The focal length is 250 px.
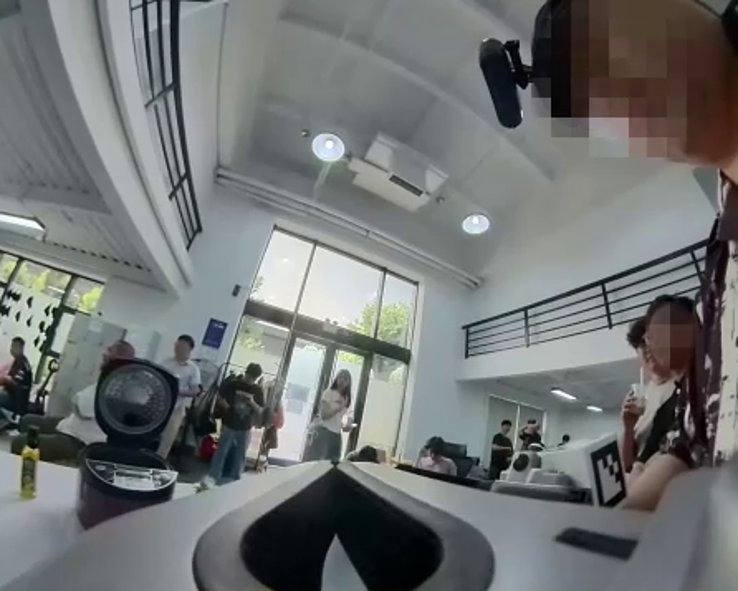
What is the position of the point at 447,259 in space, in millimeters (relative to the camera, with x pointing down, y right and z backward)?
(-900, 1901, -6126)

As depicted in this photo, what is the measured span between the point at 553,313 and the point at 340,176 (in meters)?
4.86

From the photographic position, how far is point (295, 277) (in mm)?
4775

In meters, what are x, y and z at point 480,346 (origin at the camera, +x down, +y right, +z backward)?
(1.090, 2.542, -5.451)

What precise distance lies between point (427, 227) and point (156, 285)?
5.86 metres

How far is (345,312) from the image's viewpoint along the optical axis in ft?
16.55

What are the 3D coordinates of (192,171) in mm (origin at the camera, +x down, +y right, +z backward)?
(-2009, -2560, -3130)

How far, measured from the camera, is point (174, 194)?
2674mm

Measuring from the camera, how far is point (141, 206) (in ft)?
5.84

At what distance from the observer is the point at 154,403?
0.58 m

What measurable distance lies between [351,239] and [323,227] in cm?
65.9

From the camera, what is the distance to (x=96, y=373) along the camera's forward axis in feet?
6.96

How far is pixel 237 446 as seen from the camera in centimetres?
227.9

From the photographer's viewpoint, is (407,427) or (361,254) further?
(361,254)

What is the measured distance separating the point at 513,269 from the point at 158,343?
22.864ft

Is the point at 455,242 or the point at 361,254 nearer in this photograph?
the point at 361,254

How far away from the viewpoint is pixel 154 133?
1.80 meters

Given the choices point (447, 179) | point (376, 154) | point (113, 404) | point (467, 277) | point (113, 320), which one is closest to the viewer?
point (113, 404)

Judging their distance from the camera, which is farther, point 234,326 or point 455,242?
point 455,242

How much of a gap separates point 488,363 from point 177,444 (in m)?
5.83

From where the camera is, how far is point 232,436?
7.445ft

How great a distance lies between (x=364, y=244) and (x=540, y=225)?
3.85m

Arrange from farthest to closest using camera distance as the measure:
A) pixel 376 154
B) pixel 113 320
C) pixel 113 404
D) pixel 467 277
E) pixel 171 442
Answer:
pixel 467 277 > pixel 376 154 > pixel 113 320 > pixel 171 442 > pixel 113 404
